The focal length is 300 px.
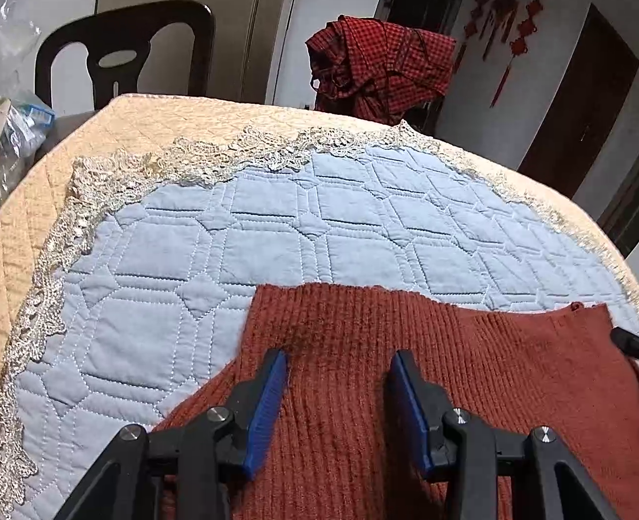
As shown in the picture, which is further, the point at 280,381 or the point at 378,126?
the point at 378,126

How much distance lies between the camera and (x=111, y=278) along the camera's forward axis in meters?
0.137

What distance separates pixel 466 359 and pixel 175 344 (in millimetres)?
141

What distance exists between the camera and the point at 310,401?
106mm

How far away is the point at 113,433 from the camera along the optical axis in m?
0.086

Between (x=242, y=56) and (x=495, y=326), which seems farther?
(x=242, y=56)

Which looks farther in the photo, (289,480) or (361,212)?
(361,212)

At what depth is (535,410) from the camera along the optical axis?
0.375 feet

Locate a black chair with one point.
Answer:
[119,52]

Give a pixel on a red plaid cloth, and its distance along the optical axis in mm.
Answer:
(380,67), 778 mm

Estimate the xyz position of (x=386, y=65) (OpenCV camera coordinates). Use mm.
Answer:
(196, -601, 776)

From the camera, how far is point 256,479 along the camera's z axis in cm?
8.1

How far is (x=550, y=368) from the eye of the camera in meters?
0.137

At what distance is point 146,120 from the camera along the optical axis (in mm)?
294

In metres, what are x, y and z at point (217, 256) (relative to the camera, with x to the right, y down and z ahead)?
(-0.058, -0.003, 0.165)

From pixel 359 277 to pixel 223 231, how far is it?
0.287 ft

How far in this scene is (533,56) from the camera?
4.854ft

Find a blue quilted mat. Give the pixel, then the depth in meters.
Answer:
[291, 214], 0.204 meters

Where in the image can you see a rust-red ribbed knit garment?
[439,358]

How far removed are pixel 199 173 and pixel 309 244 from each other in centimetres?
11.2

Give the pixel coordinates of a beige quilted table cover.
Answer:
(46, 169)

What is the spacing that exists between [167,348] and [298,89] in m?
1.650
